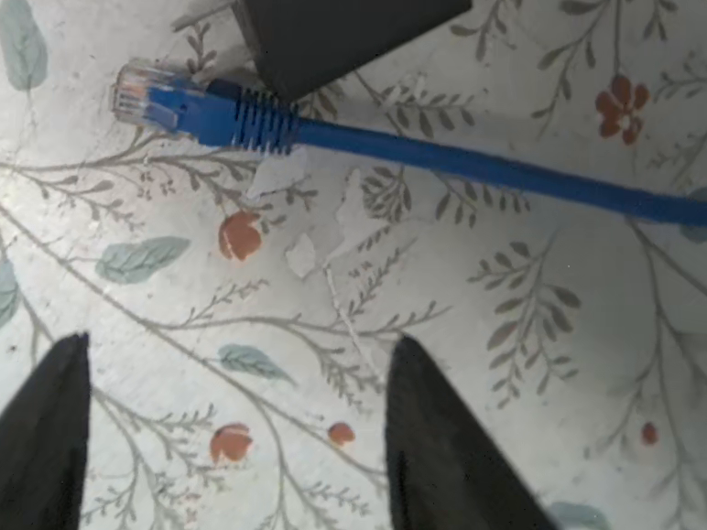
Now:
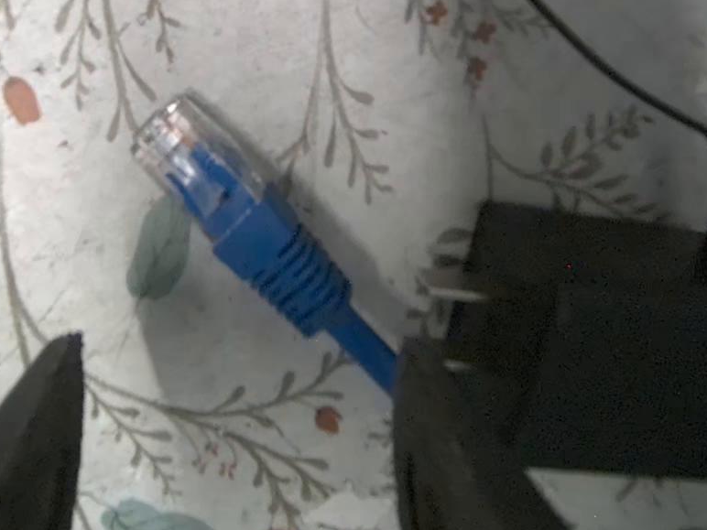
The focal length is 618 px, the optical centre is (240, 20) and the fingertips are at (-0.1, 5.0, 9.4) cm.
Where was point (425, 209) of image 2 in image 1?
out of view
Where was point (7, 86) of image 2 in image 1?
out of view
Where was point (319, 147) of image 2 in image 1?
out of view
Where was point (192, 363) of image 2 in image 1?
[94, 119]
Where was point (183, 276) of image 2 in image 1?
[49, 57]
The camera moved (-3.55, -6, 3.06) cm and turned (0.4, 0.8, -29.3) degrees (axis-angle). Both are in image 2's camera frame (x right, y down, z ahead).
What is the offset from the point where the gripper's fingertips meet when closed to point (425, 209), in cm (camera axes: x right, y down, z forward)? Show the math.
Same point in image 1: out of view, so can't triangulate
Depth by eye: about 11.9 cm
Right of the camera: about 3.6 cm
Down from the camera: about 3.4 cm
From the fingertips = (right, down, depth) - fingertips = (3.6, 3.4, 11.9) - (-0.1, 5.0, 9.4) = (3.7, -1.6, 2.5) cm
Is that point where the fingertips would close? no
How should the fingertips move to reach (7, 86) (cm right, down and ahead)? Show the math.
Same point in image 1: out of view, so can't triangulate
Depth by eye: about 10.6 cm
Right of the camera = (x - centre x) * depth / focal length = (7 - 240) * 10.6 / 618 = -4.0 cm
Down from the camera = (y - centre y) * depth / focal length = (86 - 20) * 10.6 / 618 = 1.1 cm
From the fingertips = (right, down, depth) - fingertips = (-4.0, 1.1, 10.6) - (-0.1, 5.0, 9.4) = (-3.9, -3.9, 1.2) cm
Is that point where the fingertips would close? no
